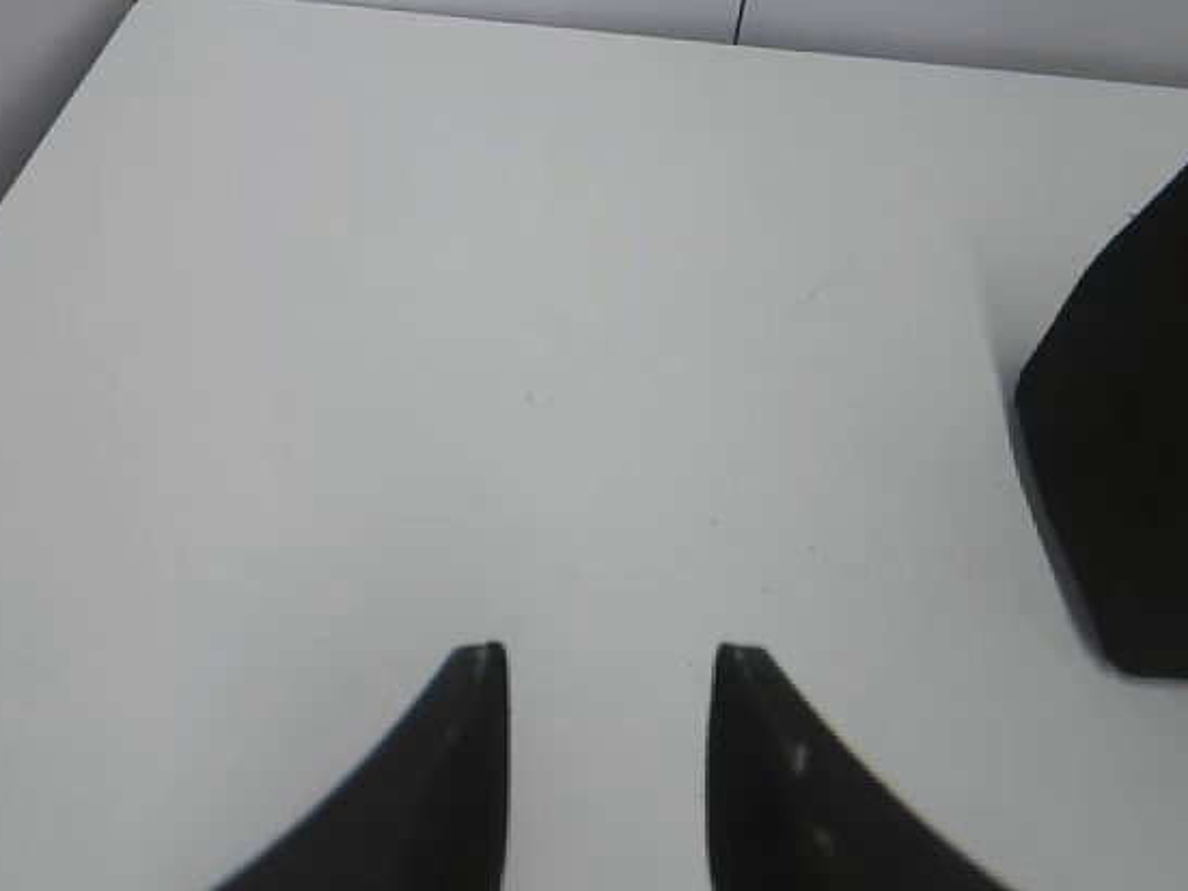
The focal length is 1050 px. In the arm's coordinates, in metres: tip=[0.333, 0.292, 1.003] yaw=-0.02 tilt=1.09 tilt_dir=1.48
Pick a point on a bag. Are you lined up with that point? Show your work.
Bag: at (1173, 456)
Spot straight below the gripper: below the picture
Offset right in the picture ≈ 0.210 m
Offset up in the picture ≈ 0.181 m
Picture right, in the arm's axes = (cos(yaw), sin(yaw)) = (cos(-0.02), sin(-0.02)) = (1.000, -0.020)
Picture up, in the arm's axes = (-sin(yaw), cos(yaw)) = (0.020, 1.000)
Move = offset right * picture right + offset up * picture up = 0.210 * (1.000, -0.020) + 0.181 * (0.020, 1.000) = (0.214, 0.177) m
Target = tip + move = (0.333, 0.292) + (0.214, 0.177) = (0.547, 0.469) m
Length of the move = sqrt(0.214^2 + 0.177^2) = 0.278 m
Lined up (within 0.02 m)? 0.278 >= 0.02, so no
